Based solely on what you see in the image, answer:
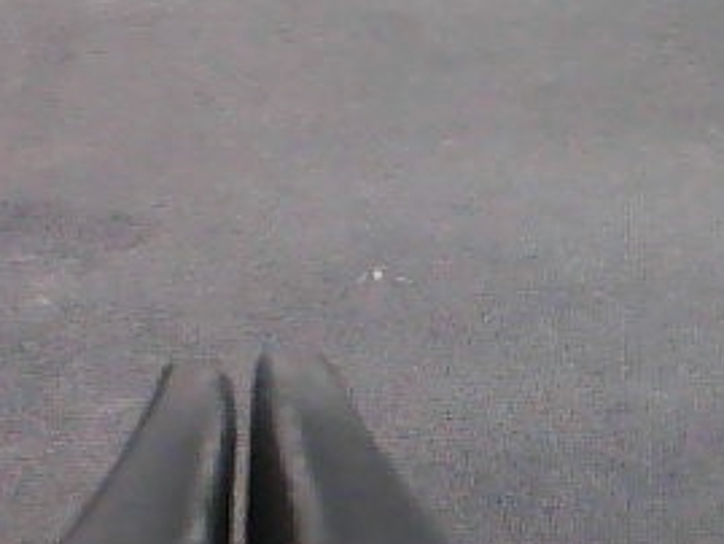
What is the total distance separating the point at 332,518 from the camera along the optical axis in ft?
0.299

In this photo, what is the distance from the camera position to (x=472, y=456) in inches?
16.01

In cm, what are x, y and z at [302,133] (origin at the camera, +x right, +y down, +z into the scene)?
(-2.6, -6.3, 60.0)

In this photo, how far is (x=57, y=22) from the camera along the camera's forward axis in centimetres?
71.4

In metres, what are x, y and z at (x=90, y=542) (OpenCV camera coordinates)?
(-0.018, 0.017, 0.087)

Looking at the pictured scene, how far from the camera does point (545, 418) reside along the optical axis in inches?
16.73

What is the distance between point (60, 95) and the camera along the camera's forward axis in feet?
2.054

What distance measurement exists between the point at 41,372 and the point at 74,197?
0.409ft

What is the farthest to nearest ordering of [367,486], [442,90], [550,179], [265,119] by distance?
[442,90] → [265,119] → [550,179] → [367,486]

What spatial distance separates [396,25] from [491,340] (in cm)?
31.4

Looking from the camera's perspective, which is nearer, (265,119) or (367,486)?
(367,486)

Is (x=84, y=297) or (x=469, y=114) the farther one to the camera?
(x=469, y=114)

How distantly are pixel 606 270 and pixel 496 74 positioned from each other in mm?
197

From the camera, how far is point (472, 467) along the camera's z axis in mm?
403

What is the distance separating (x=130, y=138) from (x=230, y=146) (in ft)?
0.148

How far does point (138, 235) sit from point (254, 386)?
0.409 meters

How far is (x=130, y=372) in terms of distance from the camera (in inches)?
17.01

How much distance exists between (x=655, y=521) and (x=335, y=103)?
299 millimetres

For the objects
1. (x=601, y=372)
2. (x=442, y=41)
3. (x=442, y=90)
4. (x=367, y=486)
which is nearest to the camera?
(x=367, y=486)

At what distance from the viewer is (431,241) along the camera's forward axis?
20.44 inches

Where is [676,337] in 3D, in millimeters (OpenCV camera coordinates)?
(106, 21, 470)

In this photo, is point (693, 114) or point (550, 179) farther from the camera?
point (693, 114)

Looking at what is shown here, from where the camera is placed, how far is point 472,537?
1.238 feet
